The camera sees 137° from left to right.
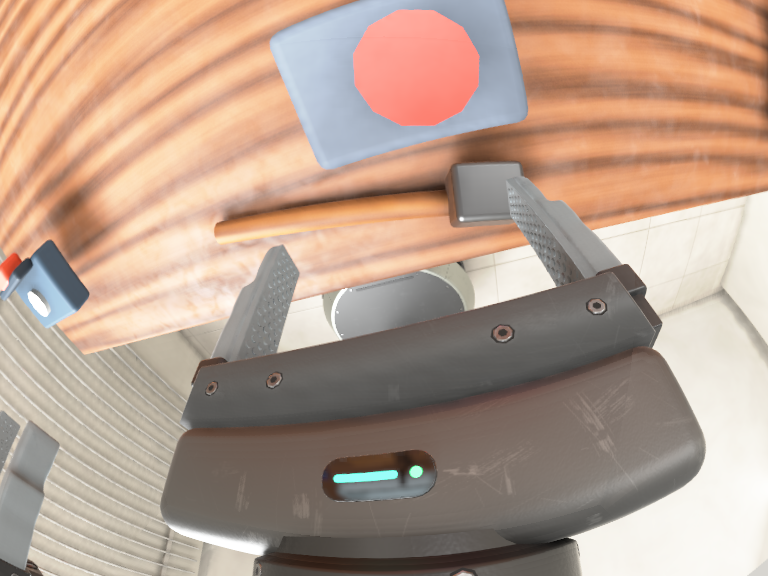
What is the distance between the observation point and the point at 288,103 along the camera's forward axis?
9.75 inches

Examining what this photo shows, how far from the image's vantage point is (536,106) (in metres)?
0.242

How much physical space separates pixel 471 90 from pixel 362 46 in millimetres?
33

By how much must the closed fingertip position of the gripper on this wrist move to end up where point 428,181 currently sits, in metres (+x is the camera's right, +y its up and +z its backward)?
(0.038, 0.075, -0.148)

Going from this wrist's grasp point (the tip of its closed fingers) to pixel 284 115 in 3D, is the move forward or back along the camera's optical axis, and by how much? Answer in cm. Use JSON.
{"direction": "forward", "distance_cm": 10.5}

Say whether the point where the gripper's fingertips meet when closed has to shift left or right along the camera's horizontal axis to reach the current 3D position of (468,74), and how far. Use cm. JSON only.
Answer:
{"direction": "right", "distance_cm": 1.8}

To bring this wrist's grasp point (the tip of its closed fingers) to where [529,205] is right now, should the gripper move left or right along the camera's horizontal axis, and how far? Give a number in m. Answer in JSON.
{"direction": "right", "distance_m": 0.050}

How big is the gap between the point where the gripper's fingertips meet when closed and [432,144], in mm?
166

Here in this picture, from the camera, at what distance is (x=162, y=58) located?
0.202 meters

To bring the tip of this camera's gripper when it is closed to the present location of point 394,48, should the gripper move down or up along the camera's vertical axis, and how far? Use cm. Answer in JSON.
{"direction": "up", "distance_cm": 3.6}

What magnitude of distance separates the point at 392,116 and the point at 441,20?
0.106ft

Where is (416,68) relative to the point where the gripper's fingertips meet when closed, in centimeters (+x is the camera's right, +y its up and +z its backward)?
(0.4, 3.2, 7.6)

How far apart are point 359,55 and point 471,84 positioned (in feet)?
0.106

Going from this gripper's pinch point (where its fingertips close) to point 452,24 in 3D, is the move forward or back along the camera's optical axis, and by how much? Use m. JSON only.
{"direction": "back", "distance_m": 0.085}

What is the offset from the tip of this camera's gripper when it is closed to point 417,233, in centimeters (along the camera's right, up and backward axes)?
(3.0, 2.9, -18.5)

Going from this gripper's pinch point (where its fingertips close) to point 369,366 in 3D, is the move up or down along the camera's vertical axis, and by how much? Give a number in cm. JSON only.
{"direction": "down", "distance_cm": 4.5}

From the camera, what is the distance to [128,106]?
22.7 centimetres

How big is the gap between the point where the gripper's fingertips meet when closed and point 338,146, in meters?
0.053

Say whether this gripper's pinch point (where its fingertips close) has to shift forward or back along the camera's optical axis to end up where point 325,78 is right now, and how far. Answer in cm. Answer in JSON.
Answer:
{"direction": "back", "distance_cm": 2.0}

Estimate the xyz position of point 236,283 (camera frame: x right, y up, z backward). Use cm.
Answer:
(-18.9, 0.6, -38.0)
